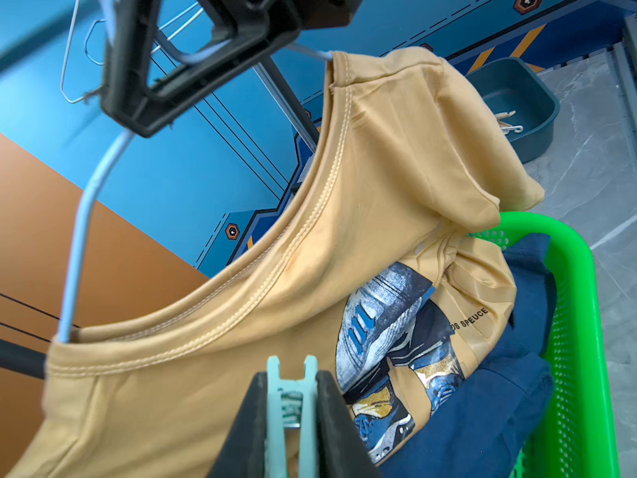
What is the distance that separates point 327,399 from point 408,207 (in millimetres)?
171

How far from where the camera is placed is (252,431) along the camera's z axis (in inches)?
2.59

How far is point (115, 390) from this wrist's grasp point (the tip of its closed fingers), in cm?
9.9

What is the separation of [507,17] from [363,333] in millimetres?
700

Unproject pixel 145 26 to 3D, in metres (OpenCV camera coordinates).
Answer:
(-0.057, -0.065, 0.081)

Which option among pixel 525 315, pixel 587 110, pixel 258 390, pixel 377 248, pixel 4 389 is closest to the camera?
pixel 258 390

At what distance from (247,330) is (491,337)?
0.25 metres

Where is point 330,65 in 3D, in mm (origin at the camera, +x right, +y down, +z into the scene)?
(6, -102, 167)

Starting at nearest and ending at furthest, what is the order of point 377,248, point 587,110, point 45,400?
point 45,400 → point 377,248 → point 587,110

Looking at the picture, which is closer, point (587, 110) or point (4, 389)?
point (4, 389)

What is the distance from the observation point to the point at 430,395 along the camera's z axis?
260 mm

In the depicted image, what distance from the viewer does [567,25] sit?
56.8cm

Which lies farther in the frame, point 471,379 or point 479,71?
point 479,71

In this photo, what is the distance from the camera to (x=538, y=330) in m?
0.30

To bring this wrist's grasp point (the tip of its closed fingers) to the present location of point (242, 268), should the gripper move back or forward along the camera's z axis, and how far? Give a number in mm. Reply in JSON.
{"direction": "forward", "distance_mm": 60}

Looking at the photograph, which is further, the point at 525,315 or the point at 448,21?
the point at 448,21

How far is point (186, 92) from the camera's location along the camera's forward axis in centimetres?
9.8

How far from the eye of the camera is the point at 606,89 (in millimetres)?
479

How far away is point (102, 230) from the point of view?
497mm

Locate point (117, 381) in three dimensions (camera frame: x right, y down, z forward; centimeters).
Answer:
(-10.0, 6.6, 12.4)

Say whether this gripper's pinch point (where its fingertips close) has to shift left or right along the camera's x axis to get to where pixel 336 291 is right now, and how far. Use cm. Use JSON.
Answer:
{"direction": "right", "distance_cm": 2.0}

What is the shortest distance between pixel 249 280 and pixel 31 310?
0.53 meters

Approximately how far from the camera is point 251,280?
151 millimetres

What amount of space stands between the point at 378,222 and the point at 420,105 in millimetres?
81

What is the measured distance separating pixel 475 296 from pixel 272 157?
714mm

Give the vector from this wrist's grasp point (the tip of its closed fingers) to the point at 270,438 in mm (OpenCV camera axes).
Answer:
(-5, 4, -20)

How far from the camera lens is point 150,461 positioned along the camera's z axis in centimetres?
15.0
